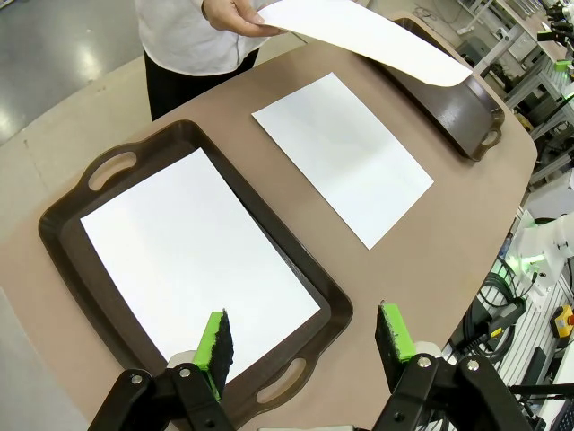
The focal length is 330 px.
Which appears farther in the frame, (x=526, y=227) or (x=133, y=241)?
(x=526, y=227)

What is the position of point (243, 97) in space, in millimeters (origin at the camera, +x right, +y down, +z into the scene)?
(-74, -211, 536)

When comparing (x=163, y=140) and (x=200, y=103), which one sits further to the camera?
(x=200, y=103)

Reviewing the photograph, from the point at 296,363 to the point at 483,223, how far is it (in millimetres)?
472

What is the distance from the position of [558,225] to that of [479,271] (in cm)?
37.5

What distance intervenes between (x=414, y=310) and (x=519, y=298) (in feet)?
1.495

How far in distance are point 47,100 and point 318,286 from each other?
5.717 ft

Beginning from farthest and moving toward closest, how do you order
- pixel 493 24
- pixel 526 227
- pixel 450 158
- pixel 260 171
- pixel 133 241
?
pixel 493 24, pixel 526 227, pixel 450 158, pixel 260 171, pixel 133 241

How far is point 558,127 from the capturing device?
1.920 metres

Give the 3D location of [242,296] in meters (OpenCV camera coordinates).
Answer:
(-0.058, 0.105, 0.423)

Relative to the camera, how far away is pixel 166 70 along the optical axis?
0.662 m

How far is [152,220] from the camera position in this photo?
0.425 meters

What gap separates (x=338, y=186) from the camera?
52.2cm

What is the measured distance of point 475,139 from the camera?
0.658m

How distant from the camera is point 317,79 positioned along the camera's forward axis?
59.2cm

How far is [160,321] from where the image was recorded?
15.16 inches

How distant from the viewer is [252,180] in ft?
1.602

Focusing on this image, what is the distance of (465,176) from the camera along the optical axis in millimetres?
612

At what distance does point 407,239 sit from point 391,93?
321mm

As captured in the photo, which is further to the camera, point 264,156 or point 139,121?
point 139,121

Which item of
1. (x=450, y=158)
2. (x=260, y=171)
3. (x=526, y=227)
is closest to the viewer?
(x=260, y=171)

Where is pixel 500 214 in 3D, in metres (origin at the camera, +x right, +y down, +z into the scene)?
(0.473, -0.009, 0.609)

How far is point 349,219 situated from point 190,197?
0.246m
